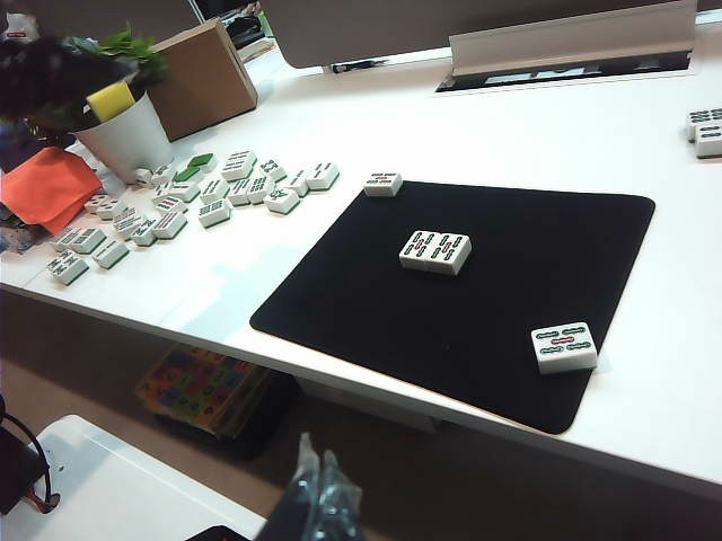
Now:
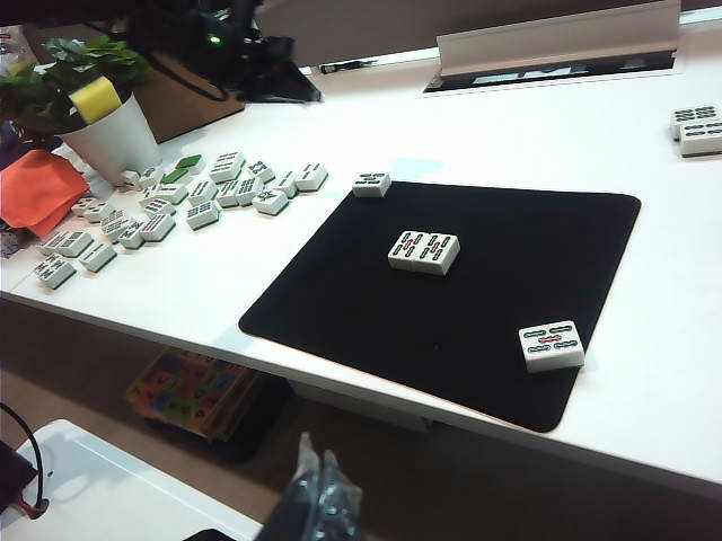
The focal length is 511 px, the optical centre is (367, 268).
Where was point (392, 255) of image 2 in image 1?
[403, 254]
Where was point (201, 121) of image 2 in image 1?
[213, 119]
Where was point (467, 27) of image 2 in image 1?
[480, 27]
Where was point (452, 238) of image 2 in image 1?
[464, 238]
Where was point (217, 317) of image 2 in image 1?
[228, 315]
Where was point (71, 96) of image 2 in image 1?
[85, 94]
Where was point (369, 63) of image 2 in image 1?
[380, 63]
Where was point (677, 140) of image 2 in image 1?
[692, 141]
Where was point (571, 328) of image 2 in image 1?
[584, 329]
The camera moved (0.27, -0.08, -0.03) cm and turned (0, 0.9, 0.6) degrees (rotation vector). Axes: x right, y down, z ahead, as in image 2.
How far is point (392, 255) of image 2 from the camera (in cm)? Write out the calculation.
Match in image 1: (403, 254)
Lens distortion: small
Without the rotation = (403, 254) rotated by (0, -0.9, -0.6) degrees = (395, 254)
Parallax in x = 395 - 392 = 3 px, too small to triangulate
Estimated depth ~ 55.8 cm
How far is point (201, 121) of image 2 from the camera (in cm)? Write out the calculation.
Match in image 1: (213, 119)
Lens distortion: small
Without the rotation = (213, 119) rotated by (0, -0.9, -0.6) degrees = (203, 120)
Parallax in x = 203 - 201 = 2 px, too small to triangulate
Estimated depth ~ 111.6 cm
